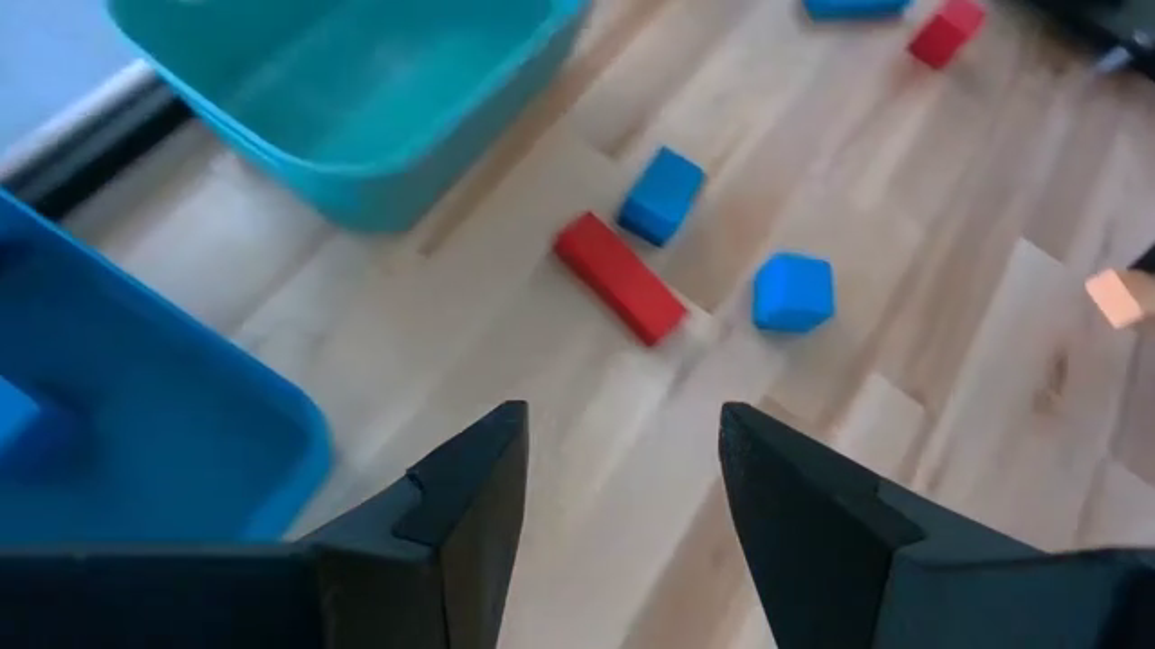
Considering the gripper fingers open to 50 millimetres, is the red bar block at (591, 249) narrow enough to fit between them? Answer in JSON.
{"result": true}

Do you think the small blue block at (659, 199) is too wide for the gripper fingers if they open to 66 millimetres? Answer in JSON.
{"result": false}

